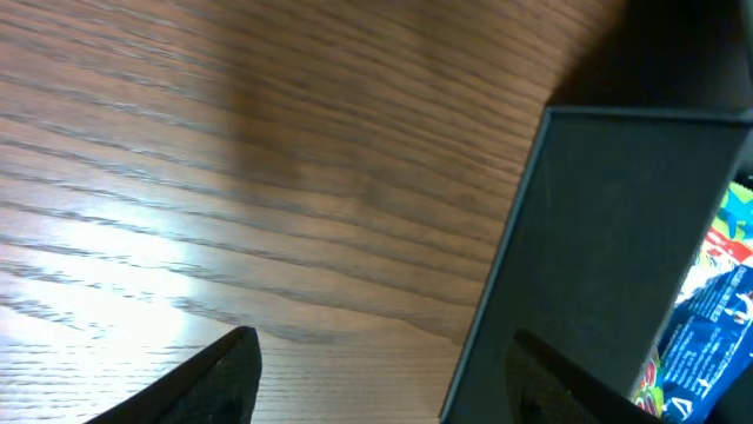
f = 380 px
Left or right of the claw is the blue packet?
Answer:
Right
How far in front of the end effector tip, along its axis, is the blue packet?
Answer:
Approximately 9.8cm
